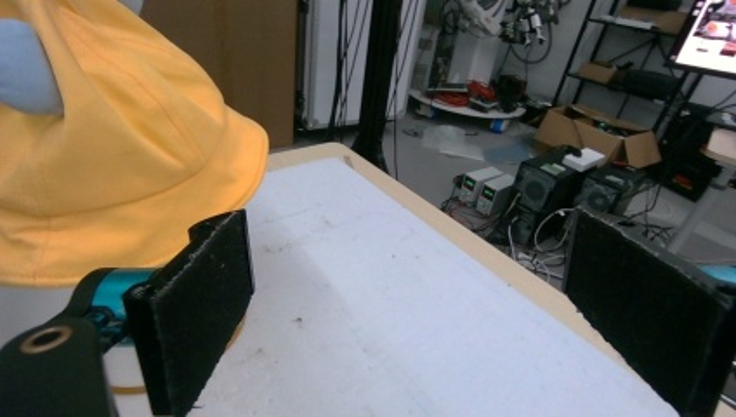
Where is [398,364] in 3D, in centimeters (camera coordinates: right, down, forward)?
(2.9, 15.0, 36.2)

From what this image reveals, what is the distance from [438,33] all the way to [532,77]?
908 mm

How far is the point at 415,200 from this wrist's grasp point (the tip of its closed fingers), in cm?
53.1

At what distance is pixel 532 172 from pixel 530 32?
5.627 ft

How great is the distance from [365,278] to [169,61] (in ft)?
0.991

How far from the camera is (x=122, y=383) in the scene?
310mm

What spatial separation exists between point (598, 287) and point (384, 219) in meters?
0.481

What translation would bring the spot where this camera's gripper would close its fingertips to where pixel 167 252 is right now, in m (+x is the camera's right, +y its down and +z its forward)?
(-0.133, 0.021, 0.121)

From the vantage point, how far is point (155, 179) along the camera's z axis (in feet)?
0.730

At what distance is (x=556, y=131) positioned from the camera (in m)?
2.488

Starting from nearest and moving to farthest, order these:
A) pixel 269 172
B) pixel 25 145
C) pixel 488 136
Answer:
pixel 25 145
pixel 269 172
pixel 488 136

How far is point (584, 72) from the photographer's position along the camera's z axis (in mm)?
2773

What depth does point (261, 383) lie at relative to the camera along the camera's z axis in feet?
1.079

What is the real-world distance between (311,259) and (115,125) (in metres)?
0.296

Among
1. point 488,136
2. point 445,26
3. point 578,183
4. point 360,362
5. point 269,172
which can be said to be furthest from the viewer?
point 445,26

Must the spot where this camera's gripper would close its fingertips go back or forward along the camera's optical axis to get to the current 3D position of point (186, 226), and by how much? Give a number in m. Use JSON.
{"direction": "forward", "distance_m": 0.128}

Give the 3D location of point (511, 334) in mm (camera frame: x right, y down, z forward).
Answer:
(155, 138, 409)

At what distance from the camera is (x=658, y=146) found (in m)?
2.396

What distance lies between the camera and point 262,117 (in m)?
2.051

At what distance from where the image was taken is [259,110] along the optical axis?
202.1 centimetres

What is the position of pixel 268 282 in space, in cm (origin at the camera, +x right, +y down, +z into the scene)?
(-11.4, 8.5, 43.0)

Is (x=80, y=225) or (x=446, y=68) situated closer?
(x=80, y=225)

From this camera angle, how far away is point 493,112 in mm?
2879

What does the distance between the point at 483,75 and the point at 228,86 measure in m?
2.125

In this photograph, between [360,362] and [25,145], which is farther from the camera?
[360,362]

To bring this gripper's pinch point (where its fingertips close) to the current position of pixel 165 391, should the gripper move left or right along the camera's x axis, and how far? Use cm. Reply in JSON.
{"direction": "left", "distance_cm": 4.2}
